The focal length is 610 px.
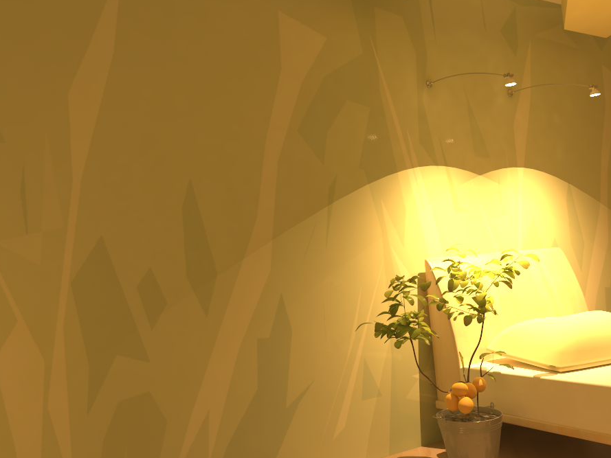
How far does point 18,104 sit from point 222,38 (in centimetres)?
87

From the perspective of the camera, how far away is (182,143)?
8.00 feet

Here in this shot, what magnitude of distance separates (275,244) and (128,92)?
0.85 metres

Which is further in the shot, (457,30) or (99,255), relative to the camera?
(457,30)

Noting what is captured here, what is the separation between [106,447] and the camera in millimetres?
2170

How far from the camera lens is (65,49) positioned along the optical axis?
224 cm

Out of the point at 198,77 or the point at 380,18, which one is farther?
the point at 380,18

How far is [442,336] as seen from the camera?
289 cm

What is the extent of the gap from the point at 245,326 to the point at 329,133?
0.97 m

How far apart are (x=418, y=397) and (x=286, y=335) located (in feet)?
2.60

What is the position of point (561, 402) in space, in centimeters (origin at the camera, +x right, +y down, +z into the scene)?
(98, 67, 234)

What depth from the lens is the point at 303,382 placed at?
103 inches

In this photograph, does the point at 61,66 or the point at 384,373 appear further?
the point at 384,373

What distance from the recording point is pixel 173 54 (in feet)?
8.07

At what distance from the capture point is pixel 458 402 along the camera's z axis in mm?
2370

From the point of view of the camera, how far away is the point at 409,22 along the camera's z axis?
3.14m

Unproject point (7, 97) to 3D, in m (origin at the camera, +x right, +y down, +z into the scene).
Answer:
(-1.04, -0.46, 2.12)

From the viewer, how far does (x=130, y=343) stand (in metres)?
2.25

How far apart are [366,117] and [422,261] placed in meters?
0.76

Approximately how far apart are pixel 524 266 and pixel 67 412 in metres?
1.83

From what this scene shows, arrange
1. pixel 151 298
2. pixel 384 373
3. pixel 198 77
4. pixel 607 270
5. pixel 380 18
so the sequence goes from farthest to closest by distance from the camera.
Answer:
pixel 607 270
pixel 380 18
pixel 384 373
pixel 198 77
pixel 151 298

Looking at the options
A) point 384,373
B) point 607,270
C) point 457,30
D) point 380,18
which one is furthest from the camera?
point 607,270

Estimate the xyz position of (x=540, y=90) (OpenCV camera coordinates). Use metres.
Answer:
(1.40, -0.82, 3.64)
